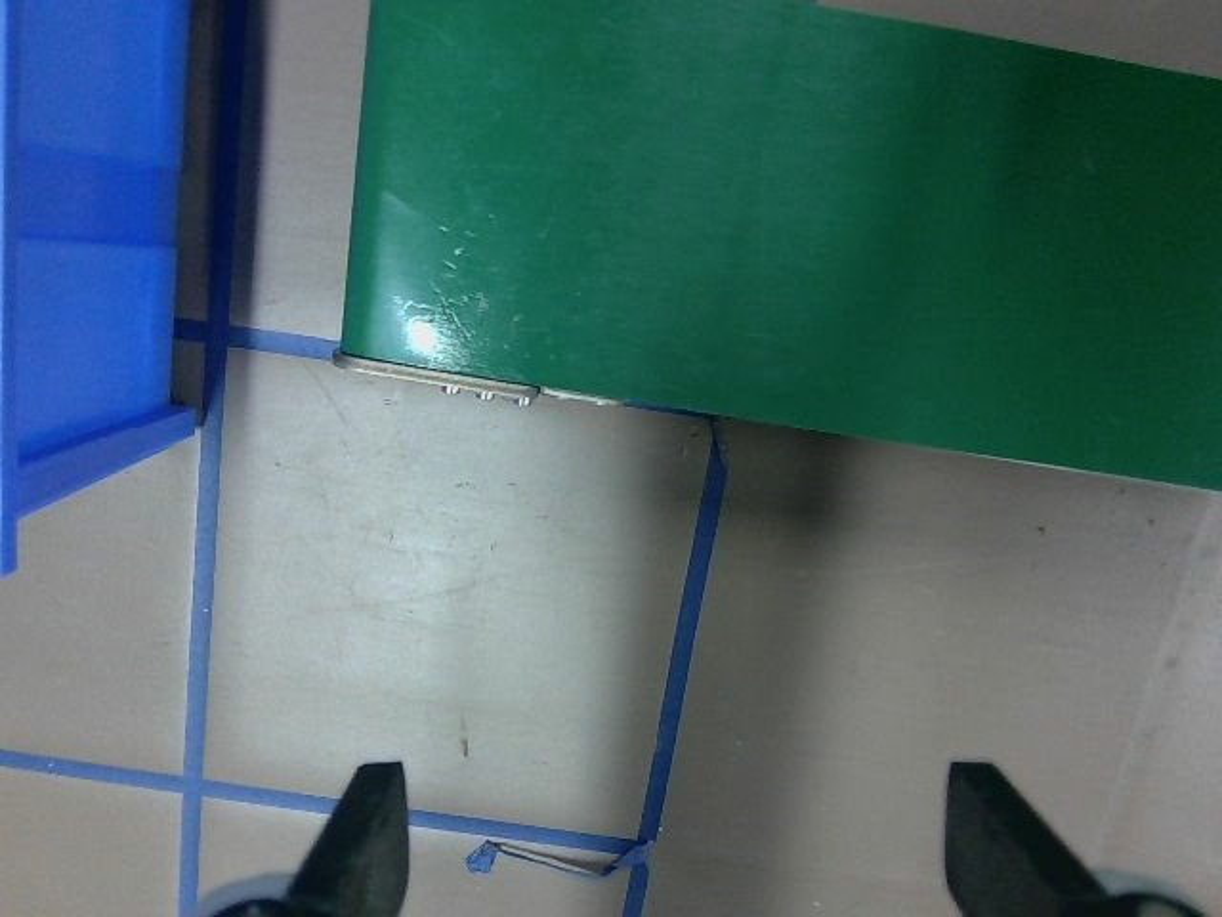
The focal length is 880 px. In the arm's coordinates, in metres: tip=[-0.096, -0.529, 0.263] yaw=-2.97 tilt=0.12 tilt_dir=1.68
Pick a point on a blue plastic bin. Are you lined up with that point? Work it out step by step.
Blue plastic bin: pixel (96, 67)
Where the gripper would land: (646, 457)
Gap right in the picture ~ -0.196 m
Gap up in the picture ~ 0.161 m
Picture right, in the arm's axes = (cos(yaw), sin(yaw)) = (cos(-2.97), sin(-2.97)) = (-0.985, -0.171)
Picture up, in the arm's axes = (-sin(yaw), cos(yaw)) = (0.171, -0.985)
Move = gap right * picture right + gap up * picture up = -0.196 * (-0.985, -0.171) + 0.161 * (0.171, -0.985) = (0.221, -0.125) m
Goal = tip + move = (-0.096, -0.529) + (0.221, -0.125) = (0.125, -0.654) m
Distance to move = sqrt(0.221**2 + (-0.125)**2) = 0.254 m
Lined up (within 0.02 m)? 0.254 >= 0.02, so no
